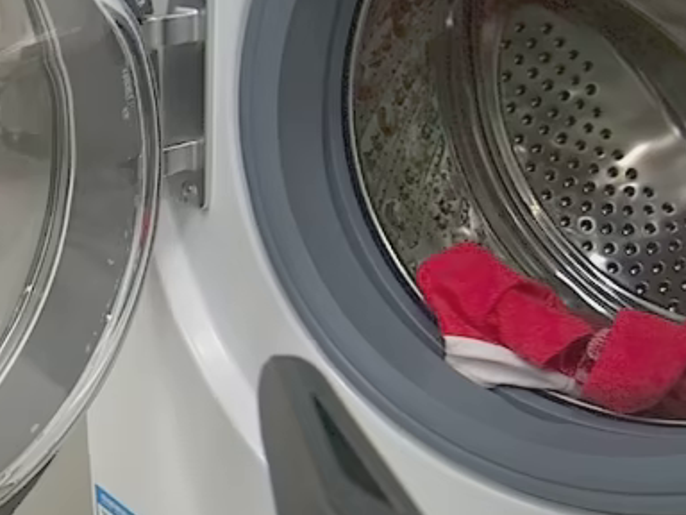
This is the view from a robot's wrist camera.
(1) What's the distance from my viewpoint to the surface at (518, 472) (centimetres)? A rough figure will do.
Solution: Roughly 45 cm
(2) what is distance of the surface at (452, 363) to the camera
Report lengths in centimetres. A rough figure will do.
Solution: Roughly 51 cm
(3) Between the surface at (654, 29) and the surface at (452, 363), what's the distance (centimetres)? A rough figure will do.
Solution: Roughly 33 cm
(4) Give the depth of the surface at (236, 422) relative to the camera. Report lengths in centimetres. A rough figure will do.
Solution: Roughly 53 cm
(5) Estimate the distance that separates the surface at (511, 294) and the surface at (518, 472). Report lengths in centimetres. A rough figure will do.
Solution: Roughly 11 cm
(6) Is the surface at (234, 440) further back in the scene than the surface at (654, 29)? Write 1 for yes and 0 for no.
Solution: 0
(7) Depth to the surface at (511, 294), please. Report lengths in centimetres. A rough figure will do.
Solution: Roughly 52 cm
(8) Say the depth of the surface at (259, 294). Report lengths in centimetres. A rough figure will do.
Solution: Roughly 51 cm
